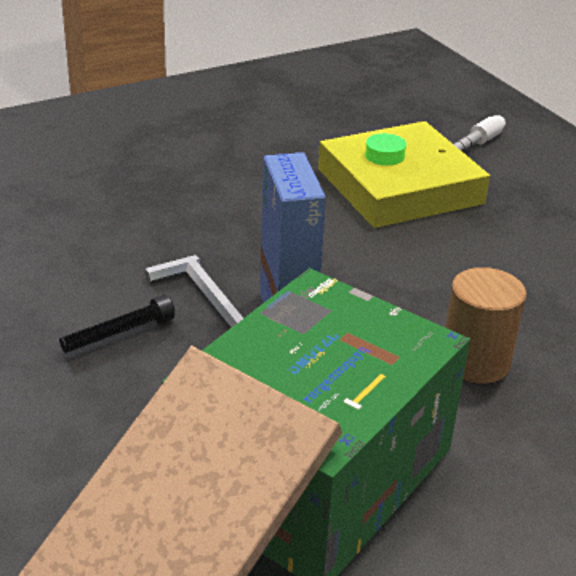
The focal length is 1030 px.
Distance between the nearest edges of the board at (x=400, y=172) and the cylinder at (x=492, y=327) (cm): 10
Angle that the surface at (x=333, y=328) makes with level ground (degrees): 0
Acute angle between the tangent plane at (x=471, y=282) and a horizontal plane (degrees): 0
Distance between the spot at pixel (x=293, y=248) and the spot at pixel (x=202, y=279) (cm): 7
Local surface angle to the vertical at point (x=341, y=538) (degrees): 0
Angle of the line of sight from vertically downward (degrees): 54
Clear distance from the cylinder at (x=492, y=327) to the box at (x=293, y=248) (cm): 6
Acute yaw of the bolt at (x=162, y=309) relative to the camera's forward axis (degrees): 54
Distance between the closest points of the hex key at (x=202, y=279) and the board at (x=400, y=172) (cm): 10
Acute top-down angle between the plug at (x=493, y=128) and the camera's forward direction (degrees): 39
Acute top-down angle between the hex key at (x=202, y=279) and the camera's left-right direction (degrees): 61
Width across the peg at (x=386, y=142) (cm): 2
